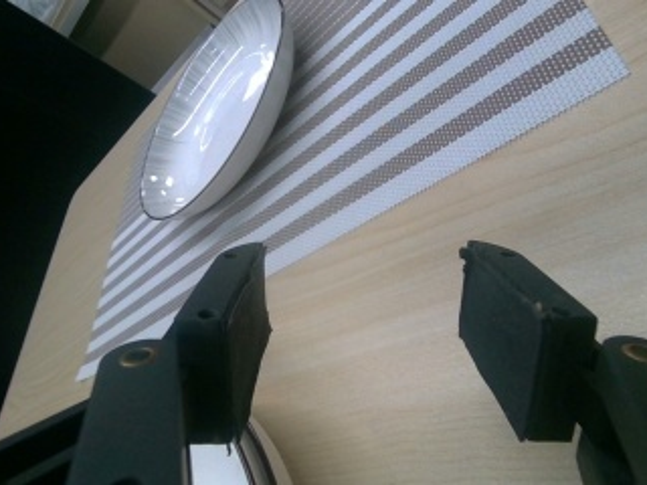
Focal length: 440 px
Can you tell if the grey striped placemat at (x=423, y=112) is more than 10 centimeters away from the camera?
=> yep
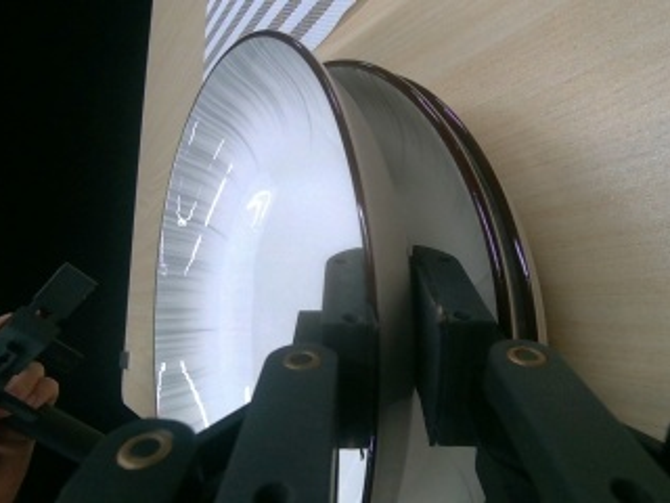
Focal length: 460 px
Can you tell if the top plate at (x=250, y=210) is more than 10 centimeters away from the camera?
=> yep
